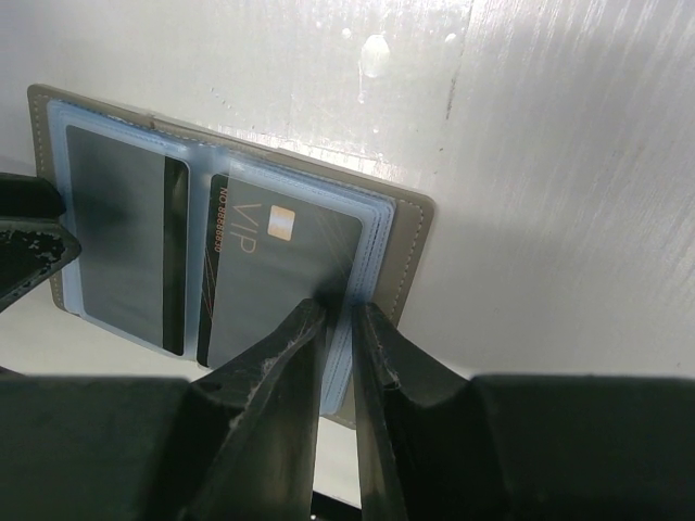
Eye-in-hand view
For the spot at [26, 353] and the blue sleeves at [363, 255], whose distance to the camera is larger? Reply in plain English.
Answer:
It would be the spot at [26, 353].
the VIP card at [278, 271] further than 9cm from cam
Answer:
Yes
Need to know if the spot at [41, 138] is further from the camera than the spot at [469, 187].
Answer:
Yes
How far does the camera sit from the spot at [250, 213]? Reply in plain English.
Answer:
14.6cm, roughly.
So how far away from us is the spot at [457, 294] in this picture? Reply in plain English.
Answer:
It's about 14.3cm away.
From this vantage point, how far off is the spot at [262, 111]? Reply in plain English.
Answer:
Approximately 13.7cm.
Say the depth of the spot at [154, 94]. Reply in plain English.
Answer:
About 14.5cm from the camera.
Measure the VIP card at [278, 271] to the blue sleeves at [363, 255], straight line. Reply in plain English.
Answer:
Roughly 3.2cm in a straight line.
